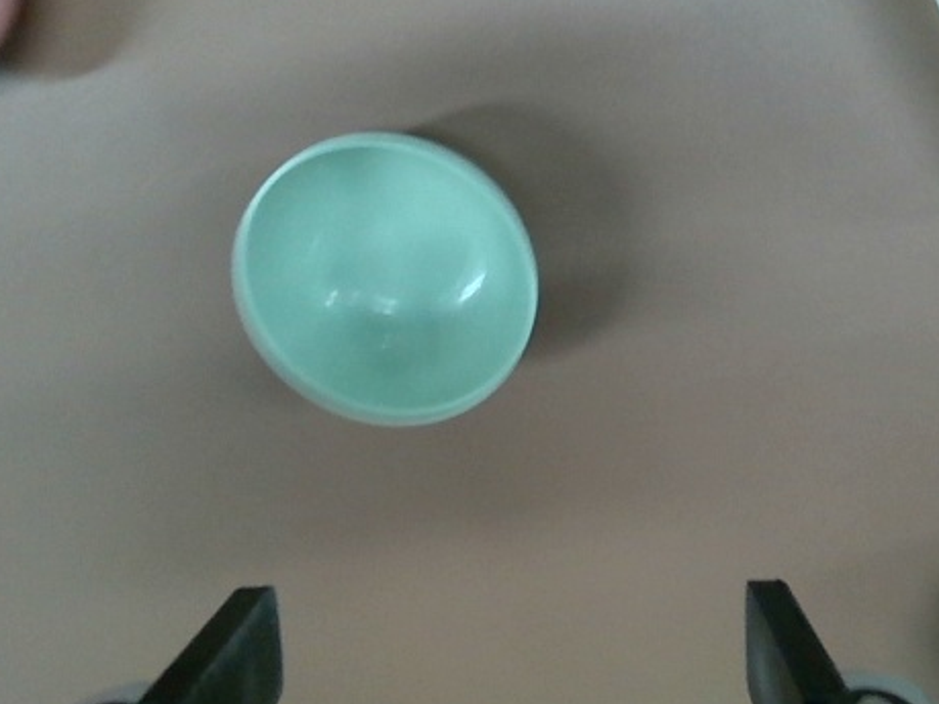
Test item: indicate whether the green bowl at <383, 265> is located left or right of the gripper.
left

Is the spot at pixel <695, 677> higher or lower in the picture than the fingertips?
lower

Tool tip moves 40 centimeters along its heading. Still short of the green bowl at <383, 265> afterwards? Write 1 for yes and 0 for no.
0

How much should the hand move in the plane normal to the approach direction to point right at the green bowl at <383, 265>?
left by 8.0 centimeters, up by 5.2 centimeters

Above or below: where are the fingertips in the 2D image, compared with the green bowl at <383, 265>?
below

